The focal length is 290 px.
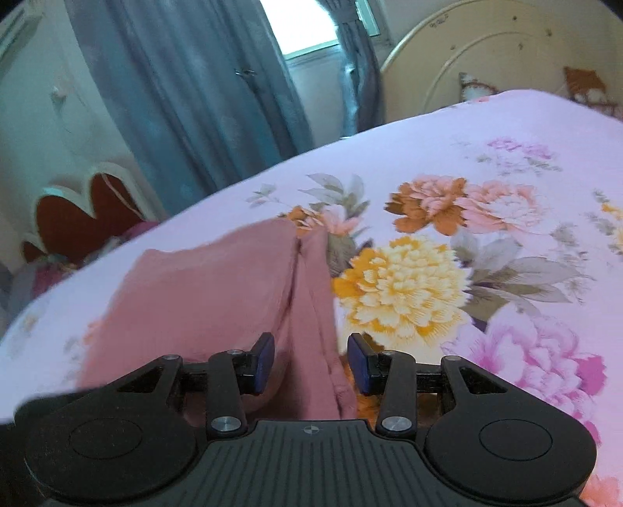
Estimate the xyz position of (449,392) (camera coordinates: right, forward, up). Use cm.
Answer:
(3.9, 7.1, -3.5)

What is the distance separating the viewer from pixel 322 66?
108.7cm

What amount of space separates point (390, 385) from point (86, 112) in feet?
5.911

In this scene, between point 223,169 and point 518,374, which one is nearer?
point 518,374

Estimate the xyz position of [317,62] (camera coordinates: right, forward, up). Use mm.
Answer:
(29, 1076, 942)

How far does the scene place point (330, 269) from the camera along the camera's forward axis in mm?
273

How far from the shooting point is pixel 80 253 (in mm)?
1475

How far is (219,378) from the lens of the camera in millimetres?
77

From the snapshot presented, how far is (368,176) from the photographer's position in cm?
36.9

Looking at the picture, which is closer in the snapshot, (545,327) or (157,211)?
(545,327)

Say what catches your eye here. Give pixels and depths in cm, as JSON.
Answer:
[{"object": "floral bedsheet", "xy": [506, 148], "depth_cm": 30.9}, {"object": "curtains", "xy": [195, 98], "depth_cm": 105.0}]

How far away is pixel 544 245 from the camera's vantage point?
18.9cm

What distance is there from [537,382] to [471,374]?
0.104 metres

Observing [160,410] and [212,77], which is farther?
[212,77]

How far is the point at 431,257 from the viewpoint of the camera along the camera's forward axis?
232mm

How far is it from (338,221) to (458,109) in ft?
1.279

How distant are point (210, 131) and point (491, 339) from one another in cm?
133.8

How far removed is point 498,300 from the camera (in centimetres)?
17.7
